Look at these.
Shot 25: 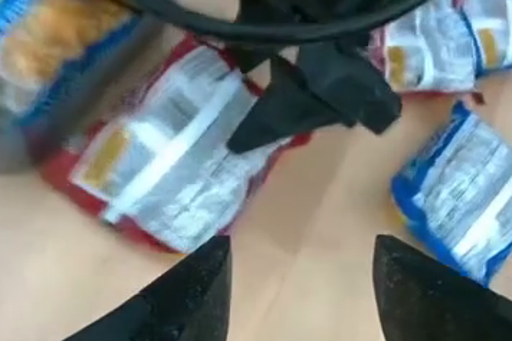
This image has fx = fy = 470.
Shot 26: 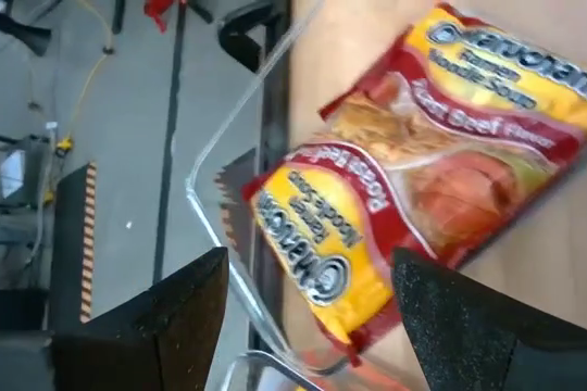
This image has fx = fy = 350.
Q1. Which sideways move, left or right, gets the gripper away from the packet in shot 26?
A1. left

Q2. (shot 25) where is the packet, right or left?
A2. right

